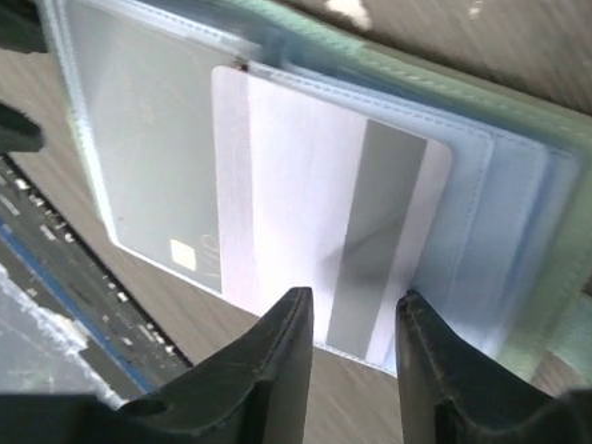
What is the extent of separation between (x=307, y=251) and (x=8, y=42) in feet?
0.361

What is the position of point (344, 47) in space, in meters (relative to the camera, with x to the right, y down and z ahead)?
(0.011, -0.036, 0.121)

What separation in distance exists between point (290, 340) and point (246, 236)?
0.058 m

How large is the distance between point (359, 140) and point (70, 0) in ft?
0.259

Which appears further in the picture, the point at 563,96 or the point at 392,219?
the point at 392,219

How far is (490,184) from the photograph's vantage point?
11.3 cm

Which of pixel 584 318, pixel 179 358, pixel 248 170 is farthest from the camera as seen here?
pixel 179 358

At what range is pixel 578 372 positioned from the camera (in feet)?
0.445

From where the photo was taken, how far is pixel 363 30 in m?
0.119

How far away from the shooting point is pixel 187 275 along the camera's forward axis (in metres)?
0.189

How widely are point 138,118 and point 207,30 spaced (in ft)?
0.127

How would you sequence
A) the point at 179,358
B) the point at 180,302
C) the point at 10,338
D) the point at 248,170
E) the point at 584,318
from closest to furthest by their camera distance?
the point at 584,318 < the point at 248,170 < the point at 180,302 < the point at 179,358 < the point at 10,338

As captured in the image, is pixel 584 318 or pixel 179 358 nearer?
pixel 584 318

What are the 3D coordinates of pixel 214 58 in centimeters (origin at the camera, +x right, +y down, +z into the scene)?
(-1.7, -3.6, 13.0)

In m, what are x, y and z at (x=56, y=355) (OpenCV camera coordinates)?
(-0.156, 0.088, 0.397)

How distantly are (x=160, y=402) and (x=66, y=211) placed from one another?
0.668ft

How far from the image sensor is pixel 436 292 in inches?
5.37

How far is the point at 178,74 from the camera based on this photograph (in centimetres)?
13.8

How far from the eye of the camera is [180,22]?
12.9 cm

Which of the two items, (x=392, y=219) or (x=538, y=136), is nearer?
(x=538, y=136)

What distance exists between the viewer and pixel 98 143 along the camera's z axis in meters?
0.172

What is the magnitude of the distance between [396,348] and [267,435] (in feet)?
0.254

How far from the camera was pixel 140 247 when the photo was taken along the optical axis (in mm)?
194
